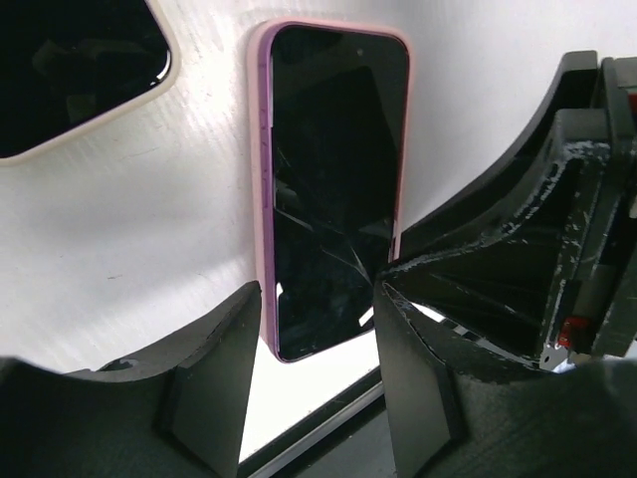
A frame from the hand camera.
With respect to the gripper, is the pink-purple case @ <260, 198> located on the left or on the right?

left

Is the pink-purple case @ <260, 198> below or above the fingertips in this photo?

above

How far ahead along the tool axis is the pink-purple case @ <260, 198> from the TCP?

1.5 in

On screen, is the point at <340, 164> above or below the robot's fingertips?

above

